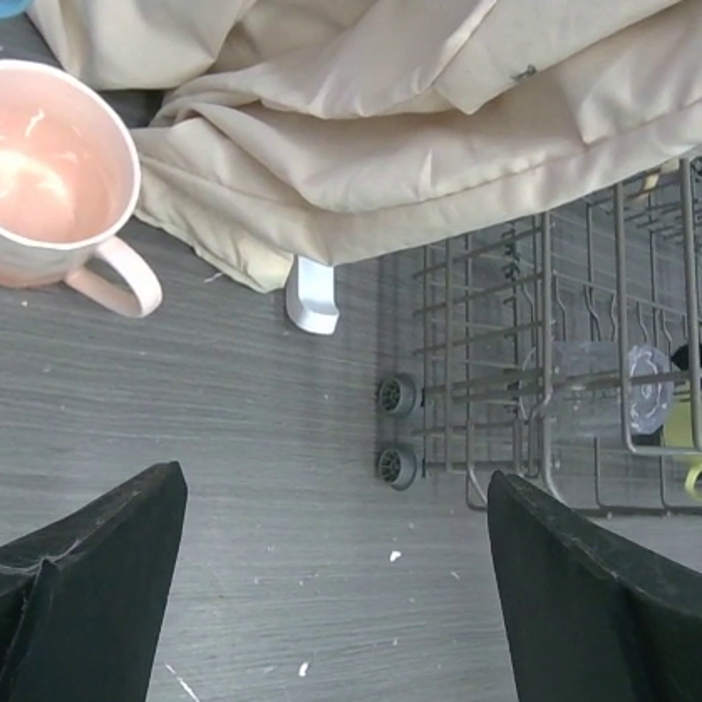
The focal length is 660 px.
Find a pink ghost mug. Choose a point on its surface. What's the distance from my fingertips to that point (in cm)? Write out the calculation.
Where the fingertips would meet: pixel (334, 479), depth ≈ 14.9 cm
Pink ghost mug: pixel (32, 171), depth ≈ 36.5 cm
Ahead = object depth - fingertip depth = 36.5 - 14.9 = 21.6 cm
Right of the fingertips ≈ -17.2 cm
Down from the fingertips ≈ -14.8 cm
Total distance = √(ahead² + right² + down²) = √(21.6² + (-17.2)² + (-14.8)²) = 31.3 cm
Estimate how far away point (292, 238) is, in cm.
34.5
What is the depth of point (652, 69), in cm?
20.9
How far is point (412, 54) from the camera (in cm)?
26.3
